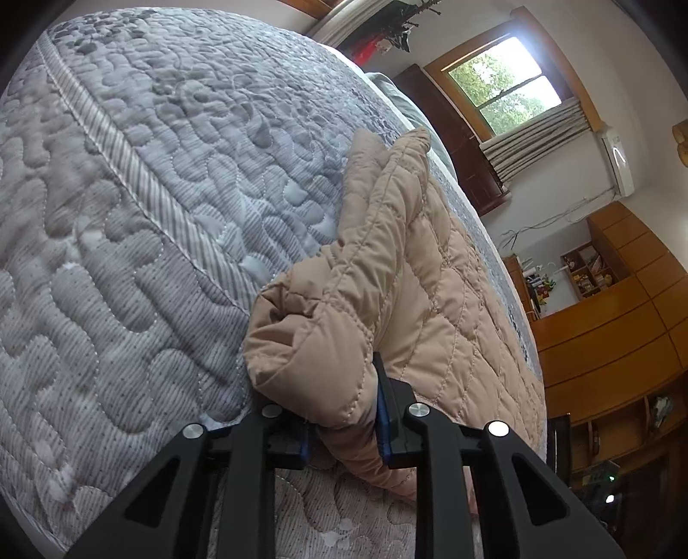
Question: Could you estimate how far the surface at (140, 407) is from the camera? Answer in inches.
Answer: 2.5

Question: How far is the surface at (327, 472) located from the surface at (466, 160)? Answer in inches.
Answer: 115.5

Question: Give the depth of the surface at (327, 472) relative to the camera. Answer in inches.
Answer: 4.2

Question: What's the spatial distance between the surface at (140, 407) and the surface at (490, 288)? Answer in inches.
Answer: 11.4

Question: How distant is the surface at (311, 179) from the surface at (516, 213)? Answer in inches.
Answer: 127.1

